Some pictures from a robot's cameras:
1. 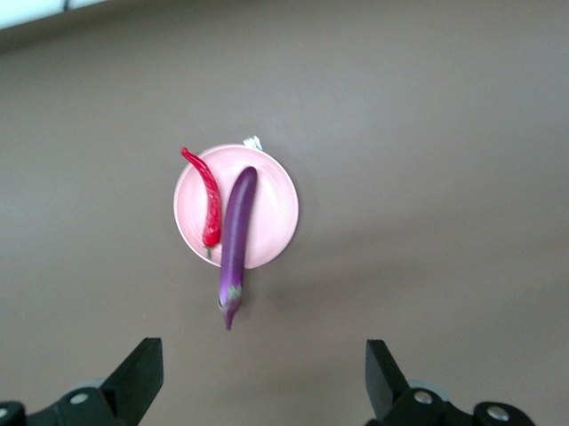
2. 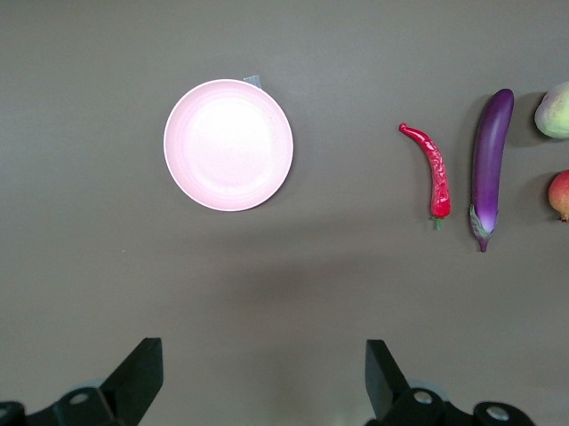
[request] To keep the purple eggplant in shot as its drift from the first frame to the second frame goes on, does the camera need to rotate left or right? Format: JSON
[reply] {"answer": "right"}
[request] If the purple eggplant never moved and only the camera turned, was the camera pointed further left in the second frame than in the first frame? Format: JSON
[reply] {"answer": "yes"}
